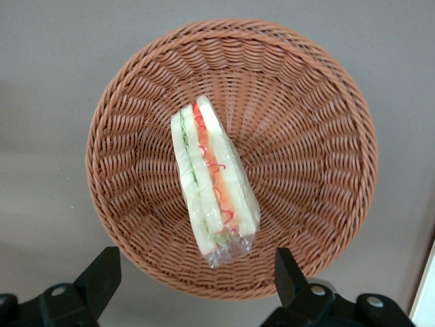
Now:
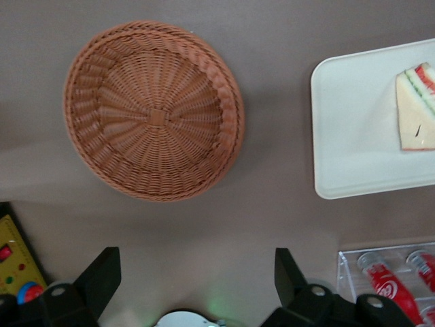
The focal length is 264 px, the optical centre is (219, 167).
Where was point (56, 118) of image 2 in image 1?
[70, 126]
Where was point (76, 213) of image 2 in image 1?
[47, 269]
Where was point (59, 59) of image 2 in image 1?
[109, 46]
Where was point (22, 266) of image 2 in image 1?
out of view
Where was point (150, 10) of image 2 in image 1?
[269, 19]
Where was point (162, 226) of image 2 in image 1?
[171, 318]
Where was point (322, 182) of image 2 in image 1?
[420, 314]
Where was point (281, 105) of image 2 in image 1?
[400, 196]
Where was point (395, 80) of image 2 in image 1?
out of view
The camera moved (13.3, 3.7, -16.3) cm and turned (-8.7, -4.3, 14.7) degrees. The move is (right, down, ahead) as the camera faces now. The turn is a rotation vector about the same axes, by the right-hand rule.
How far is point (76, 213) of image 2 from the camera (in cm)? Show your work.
Same point in image 1: (47, 269)
Lens distortion: small
Corrected for the turn = (47, 269) rotated by (8.7, 4.3, -14.7) degrees = (105, 256)
Parallax in y = 256 − 213 = 43 px
Pixels from centre = 256 − 167 = 89 px
Depth = (focal length × move down − pixels from centre × move ahead) ÷ parallax = (264 × 3.7 − 89 × (-16.3)) ÷ 43 = (976.8 − (-1450.7)) ÷ 43 = 2427.5 ÷ 43 = 56.5 cm
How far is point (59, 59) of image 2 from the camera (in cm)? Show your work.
Same point in image 1: (109, 46)
Lens distortion: small
Corrected for the turn = (109, 46) rotated by (8.7, 4.3, -14.7) degrees = (91, 31)
Parallax in x = 91 − 59 = 32 px
Pixels from centre = 91 − 219 = -128 px
Depth = (focal length × move right − pixels from centre × move ahead) ÷ parallax = (264 × 13.3 − (-128) × (-16.3)) ÷ 32 = (3511.2 − 2086.4) ÷ 32 = 1424.8 ÷ 32 = 44.5 cm
